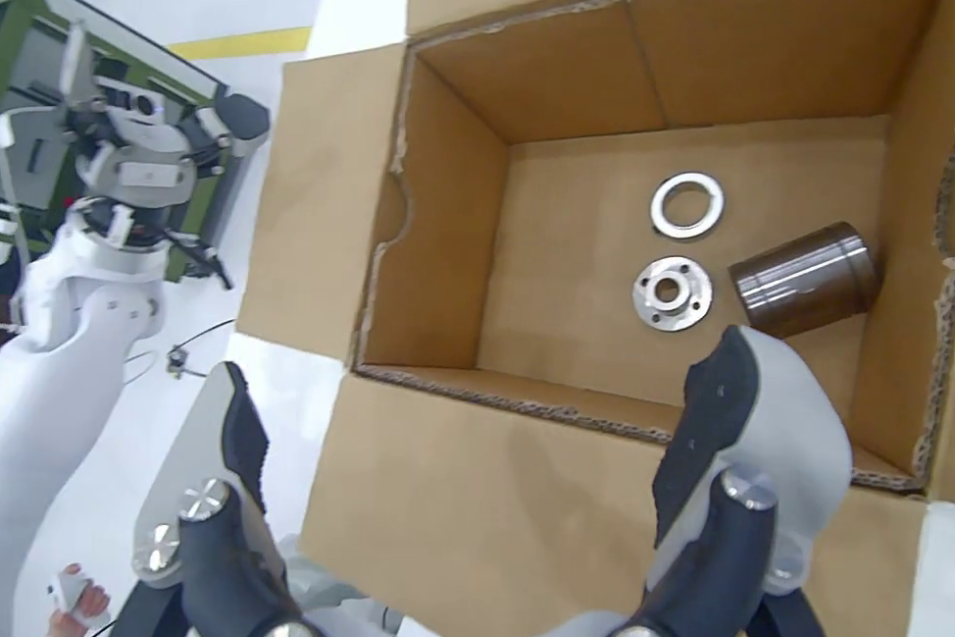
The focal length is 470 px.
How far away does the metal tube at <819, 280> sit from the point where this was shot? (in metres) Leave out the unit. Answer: 0.269
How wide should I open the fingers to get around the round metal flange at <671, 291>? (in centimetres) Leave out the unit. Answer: 5.9
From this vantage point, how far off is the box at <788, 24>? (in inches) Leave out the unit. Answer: 9.2
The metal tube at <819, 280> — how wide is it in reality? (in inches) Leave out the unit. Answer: 2.9
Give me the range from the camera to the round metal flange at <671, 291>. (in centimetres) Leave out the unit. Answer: 35.9
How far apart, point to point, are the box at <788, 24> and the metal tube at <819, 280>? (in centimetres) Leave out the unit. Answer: 14.4
